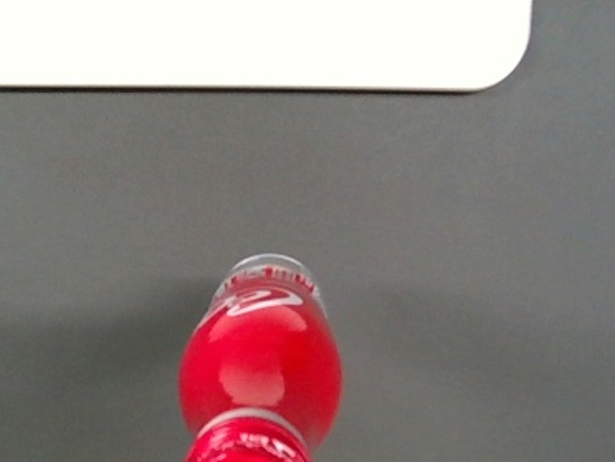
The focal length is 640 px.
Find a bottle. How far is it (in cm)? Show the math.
Location: (260, 366)
Endpoints: (182, 411), (336, 411)
Span in pixels = 336 − 182 = 154 px
Actual span ≈ 4.3 cm
Depth = focal length × actual span ÷ span in pixels = 640 × 4.3 ÷ 154 = 17.9 cm
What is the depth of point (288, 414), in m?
0.163
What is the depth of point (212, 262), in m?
0.430
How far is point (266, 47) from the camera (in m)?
0.404
